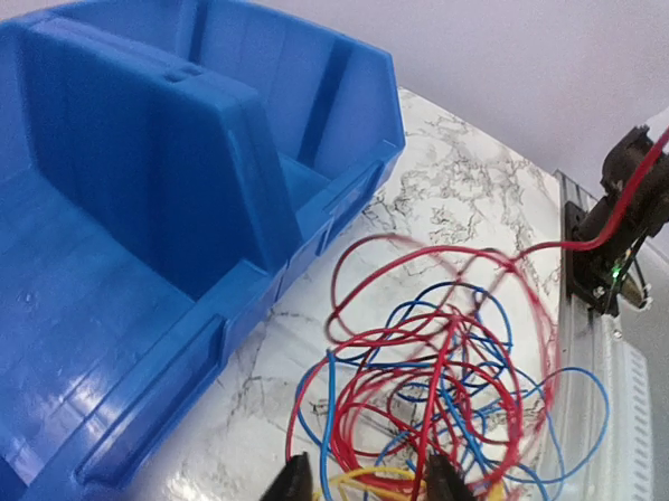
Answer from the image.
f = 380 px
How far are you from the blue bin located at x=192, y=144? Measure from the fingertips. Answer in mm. Around 122 mm, I'd say.
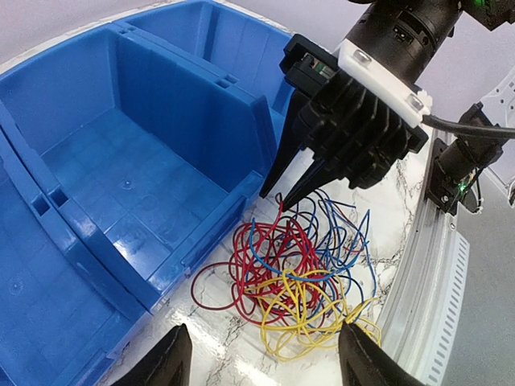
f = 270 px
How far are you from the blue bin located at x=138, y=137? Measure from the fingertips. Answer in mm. Around 269 mm, I'd say.
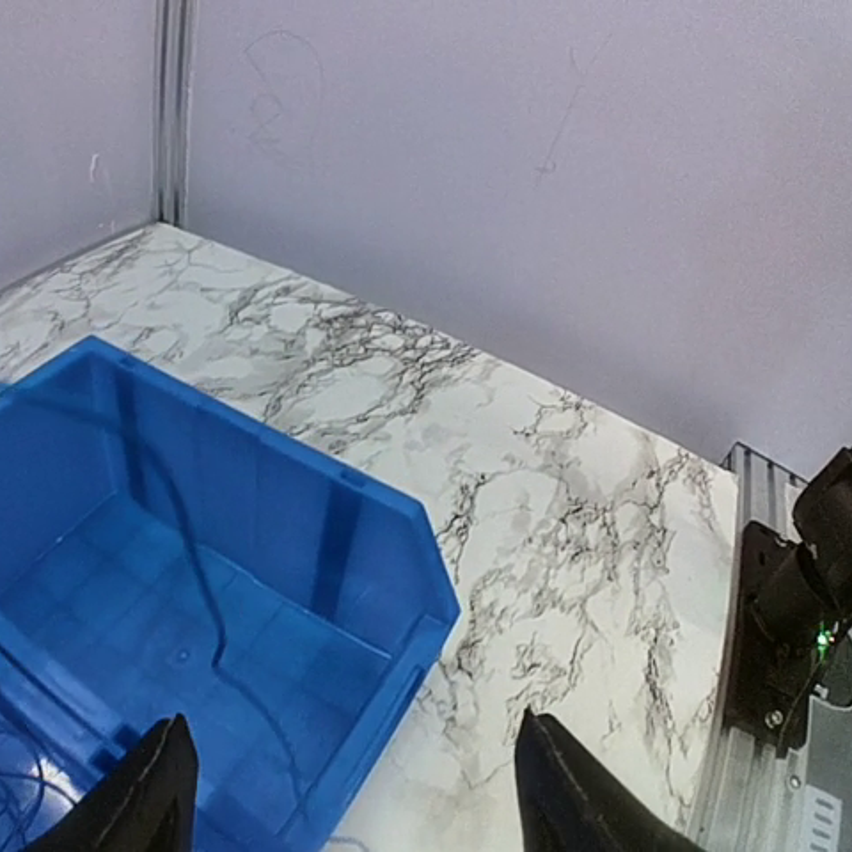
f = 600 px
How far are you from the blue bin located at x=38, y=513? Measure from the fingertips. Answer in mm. Around 278 mm, I'd say.
